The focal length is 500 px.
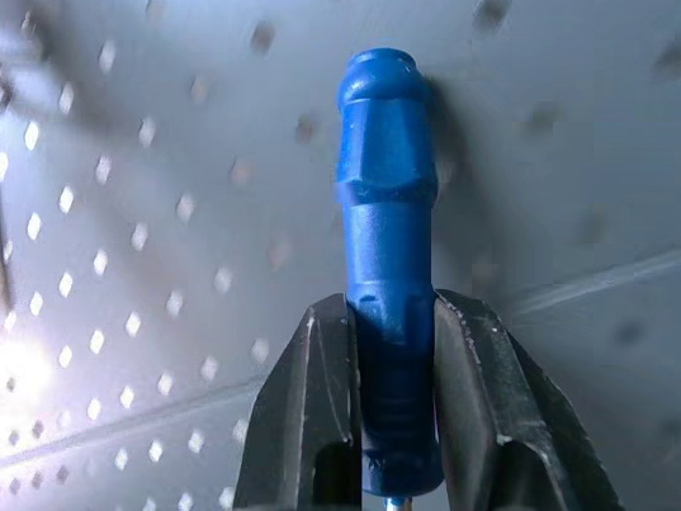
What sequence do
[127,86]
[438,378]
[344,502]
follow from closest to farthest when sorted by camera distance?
[344,502] < [438,378] < [127,86]

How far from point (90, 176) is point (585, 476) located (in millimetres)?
149

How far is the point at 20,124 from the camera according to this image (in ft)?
0.514

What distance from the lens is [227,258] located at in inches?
5.45

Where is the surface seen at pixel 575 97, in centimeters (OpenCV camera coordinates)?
(4.6, -3.1, 9.7)

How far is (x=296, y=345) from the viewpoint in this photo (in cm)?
8.0

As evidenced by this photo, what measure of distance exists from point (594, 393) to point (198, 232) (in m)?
0.108

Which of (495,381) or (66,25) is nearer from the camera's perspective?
(495,381)

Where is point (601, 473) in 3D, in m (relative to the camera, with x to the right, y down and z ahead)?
(0.032, 0.027, 0.060)

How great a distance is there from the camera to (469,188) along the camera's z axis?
11.1 centimetres

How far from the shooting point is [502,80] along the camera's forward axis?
0.333ft

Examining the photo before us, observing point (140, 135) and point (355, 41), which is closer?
point (355, 41)

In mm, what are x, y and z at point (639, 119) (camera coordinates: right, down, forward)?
(57, -26, 94)

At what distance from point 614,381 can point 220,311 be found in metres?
0.102

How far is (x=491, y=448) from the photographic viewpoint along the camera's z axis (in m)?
0.062

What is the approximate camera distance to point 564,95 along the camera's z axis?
3.84 inches

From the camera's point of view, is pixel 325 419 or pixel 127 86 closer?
pixel 325 419

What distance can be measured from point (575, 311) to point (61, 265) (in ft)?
0.511

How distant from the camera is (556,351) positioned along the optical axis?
11.2cm

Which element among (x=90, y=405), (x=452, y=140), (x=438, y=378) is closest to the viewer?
(x=438, y=378)

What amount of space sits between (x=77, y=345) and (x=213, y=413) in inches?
2.31

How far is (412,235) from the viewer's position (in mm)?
91

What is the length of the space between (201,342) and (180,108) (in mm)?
67
